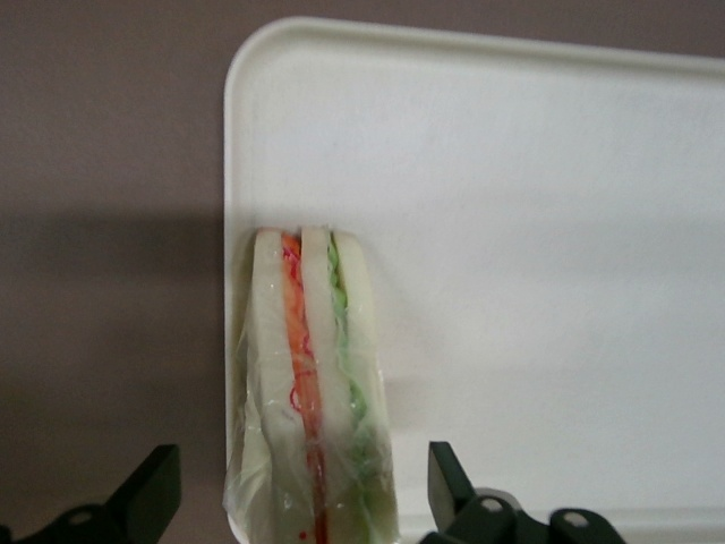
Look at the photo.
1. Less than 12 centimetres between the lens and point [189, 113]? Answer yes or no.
No
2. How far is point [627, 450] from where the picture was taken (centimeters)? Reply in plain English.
26.1 centimetres or so.
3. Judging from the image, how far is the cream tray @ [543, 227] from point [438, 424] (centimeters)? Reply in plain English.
My estimate is 12.0 centimetres.
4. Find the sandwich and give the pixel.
[312, 398]
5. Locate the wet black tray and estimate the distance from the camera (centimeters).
I can't see the wet black tray here.
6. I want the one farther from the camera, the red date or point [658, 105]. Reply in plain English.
I don't see any red date in this image.
